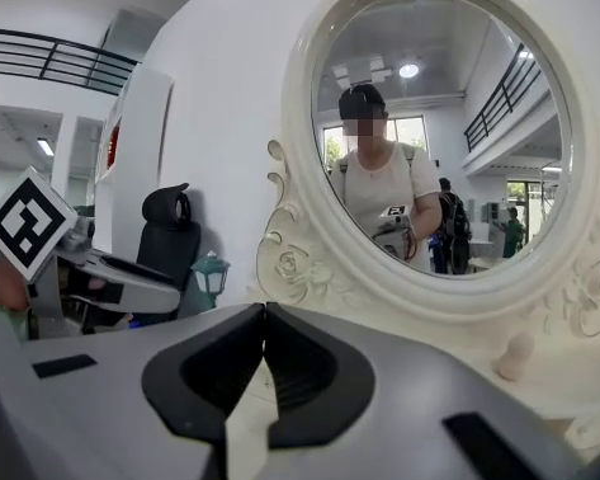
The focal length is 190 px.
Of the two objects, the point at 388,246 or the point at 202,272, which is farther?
the point at 202,272

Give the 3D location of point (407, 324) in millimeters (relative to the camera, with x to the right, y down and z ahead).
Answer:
(160, 127, 266)

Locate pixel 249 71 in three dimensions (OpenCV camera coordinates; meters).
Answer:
(-0.146, -0.530, 0.451)

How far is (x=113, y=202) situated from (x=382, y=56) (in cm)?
116.5

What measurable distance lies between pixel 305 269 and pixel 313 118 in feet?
0.883

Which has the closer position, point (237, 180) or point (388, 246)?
point (388, 246)

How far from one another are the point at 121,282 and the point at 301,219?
0.265 m

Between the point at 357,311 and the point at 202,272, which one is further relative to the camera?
the point at 202,272

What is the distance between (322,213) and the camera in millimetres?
297

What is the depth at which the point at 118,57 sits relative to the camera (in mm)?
1404

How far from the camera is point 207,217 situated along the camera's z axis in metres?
0.609

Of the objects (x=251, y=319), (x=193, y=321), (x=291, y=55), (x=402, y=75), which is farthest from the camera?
(x=291, y=55)

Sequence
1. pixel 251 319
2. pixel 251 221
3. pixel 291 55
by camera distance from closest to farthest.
pixel 251 319, pixel 291 55, pixel 251 221

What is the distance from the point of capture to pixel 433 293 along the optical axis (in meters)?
0.237

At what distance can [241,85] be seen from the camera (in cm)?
47.8

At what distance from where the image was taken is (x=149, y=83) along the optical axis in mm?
666

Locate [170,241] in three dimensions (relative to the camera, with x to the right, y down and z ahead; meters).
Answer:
(-0.448, 0.019, 0.579)

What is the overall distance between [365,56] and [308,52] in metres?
0.112

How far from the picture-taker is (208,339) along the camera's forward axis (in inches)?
2.59

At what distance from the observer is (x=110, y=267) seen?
0.131 meters

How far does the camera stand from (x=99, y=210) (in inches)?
38.67

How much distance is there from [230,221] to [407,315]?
492mm

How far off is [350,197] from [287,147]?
0.464ft
